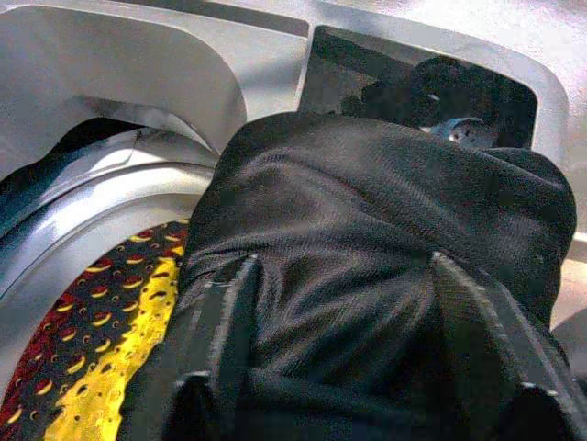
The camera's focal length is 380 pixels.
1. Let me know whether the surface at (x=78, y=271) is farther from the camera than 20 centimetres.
yes
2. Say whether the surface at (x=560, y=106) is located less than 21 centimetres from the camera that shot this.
yes
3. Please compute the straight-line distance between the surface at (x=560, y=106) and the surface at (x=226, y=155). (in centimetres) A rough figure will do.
15 centimetres
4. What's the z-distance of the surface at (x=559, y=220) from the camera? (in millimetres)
120 millimetres
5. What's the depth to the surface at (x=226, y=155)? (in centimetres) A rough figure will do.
15 centimetres
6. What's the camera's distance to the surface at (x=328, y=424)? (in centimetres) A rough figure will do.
9 centimetres
